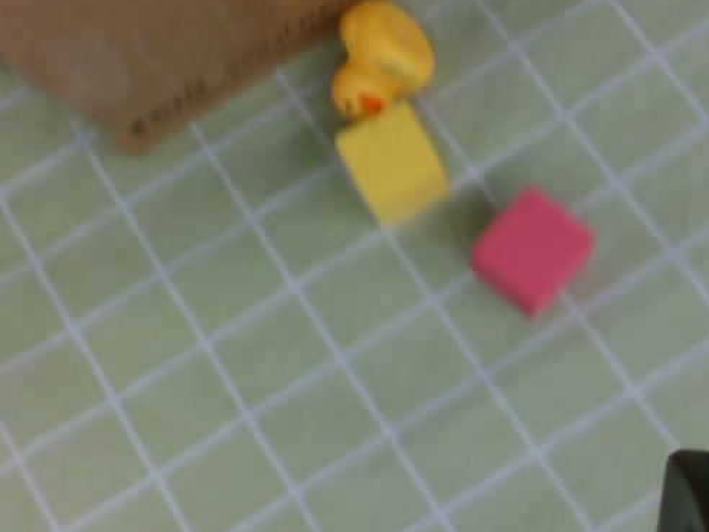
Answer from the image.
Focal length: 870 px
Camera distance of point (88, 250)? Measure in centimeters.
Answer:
42.9 cm
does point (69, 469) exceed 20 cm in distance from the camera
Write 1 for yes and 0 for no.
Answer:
1
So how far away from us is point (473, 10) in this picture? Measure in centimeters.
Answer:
42.9 cm
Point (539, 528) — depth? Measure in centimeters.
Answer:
36.7 cm
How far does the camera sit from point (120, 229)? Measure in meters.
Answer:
0.430 m
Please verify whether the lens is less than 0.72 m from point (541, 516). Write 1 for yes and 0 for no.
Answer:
1
